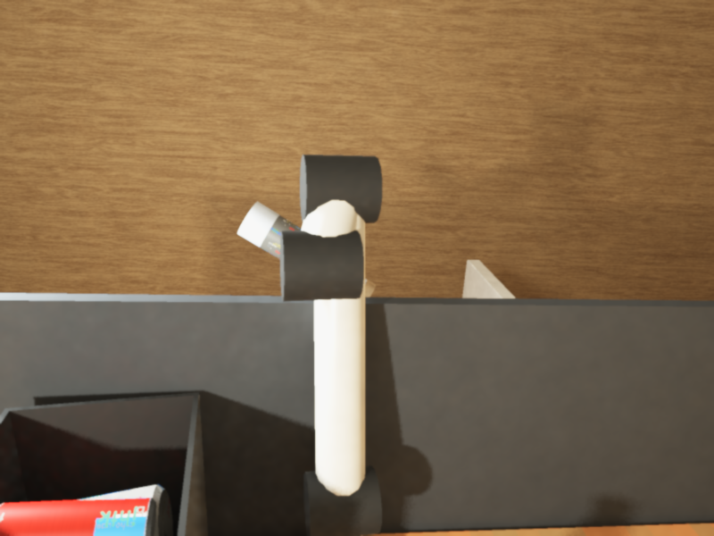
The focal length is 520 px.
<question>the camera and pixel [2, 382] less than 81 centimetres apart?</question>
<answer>Yes.</answer>
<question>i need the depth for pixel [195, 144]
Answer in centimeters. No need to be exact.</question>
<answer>Roughly 243 centimetres.</answer>
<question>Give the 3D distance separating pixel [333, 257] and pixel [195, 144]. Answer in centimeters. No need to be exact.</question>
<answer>215 centimetres</answer>
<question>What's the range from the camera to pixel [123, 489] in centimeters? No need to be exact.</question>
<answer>Pixel [123, 489] sits about 62 centimetres away.</answer>
